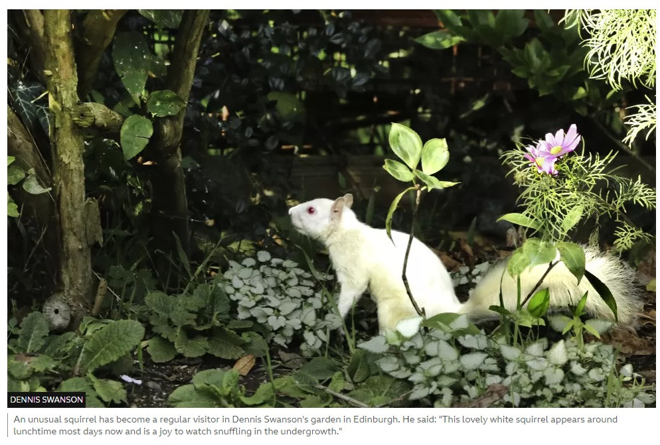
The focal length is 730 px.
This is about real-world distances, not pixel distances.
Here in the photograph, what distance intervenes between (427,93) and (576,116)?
99 centimetres

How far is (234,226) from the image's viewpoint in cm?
389

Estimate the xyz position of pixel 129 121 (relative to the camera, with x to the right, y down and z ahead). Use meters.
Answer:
(-0.82, -0.41, 2.98)

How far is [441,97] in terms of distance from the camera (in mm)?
4891

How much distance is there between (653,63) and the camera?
9.49ft

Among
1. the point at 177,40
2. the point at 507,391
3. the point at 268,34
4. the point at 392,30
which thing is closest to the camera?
the point at 507,391

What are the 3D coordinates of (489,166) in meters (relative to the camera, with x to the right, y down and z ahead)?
(1.04, -0.37, 4.74)

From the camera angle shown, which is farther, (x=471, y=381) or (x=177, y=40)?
(x=177, y=40)

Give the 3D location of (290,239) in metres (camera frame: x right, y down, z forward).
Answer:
(-0.21, 0.09, 3.86)

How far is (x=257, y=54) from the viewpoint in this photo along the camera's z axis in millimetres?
4168

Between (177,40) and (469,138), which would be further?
(469,138)

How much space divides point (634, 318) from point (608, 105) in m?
1.81

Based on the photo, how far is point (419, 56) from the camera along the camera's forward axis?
4.92 m

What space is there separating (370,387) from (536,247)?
0.81 metres

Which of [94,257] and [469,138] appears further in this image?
[469,138]

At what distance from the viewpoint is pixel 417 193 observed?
2635 millimetres

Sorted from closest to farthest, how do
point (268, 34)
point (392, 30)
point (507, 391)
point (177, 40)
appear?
point (507, 391) → point (177, 40) → point (268, 34) → point (392, 30)

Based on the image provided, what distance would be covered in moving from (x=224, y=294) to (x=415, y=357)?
96cm

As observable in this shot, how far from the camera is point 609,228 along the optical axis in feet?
15.2

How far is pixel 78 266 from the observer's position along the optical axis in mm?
3096

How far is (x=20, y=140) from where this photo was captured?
295 centimetres

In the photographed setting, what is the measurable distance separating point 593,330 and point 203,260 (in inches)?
78.4

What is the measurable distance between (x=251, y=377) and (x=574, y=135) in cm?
157
